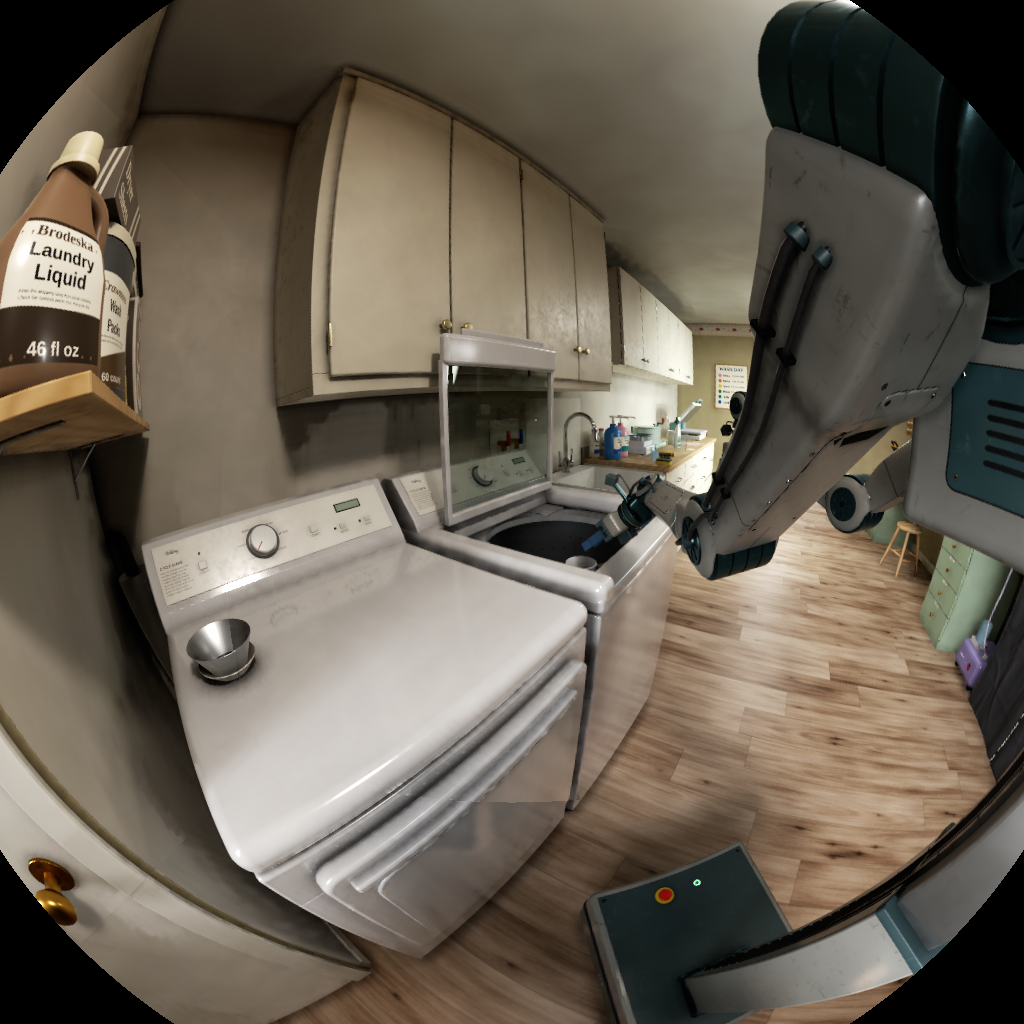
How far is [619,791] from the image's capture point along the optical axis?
103.7 cm

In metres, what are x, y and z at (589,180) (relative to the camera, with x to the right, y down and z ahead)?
(0.362, -1.550, 1.211)

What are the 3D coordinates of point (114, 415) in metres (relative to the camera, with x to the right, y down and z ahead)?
(-0.440, -0.107, 0.227)

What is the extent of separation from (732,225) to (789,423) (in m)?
2.294

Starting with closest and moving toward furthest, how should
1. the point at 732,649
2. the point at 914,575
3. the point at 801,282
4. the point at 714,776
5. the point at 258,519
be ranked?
the point at 801,282
the point at 258,519
the point at 714,776
the point at 732,649
the point at 914,575

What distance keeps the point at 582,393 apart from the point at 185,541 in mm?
2289

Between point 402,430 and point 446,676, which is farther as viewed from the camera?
point 402,430

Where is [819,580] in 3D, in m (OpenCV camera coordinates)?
(2.529, 0.563, 2.268)

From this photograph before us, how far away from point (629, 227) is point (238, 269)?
2.055m

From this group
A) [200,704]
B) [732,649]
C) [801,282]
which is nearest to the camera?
[801,282]

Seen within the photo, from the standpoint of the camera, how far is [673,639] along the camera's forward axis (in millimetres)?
1899

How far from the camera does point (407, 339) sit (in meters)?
0.871

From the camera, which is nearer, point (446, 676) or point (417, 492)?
point (446, 676)

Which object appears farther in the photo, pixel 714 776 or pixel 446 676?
pixel 714 776

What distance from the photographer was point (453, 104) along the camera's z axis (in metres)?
0.681

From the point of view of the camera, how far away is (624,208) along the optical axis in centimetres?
145.5

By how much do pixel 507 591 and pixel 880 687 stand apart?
85.49 inches

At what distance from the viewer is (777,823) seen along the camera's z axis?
721 millimetres

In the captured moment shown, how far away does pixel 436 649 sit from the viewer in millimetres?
539

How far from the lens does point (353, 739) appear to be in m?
0.356

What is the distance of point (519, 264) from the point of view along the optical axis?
3.770ft

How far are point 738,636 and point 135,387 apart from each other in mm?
2719

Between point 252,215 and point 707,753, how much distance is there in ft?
8.164
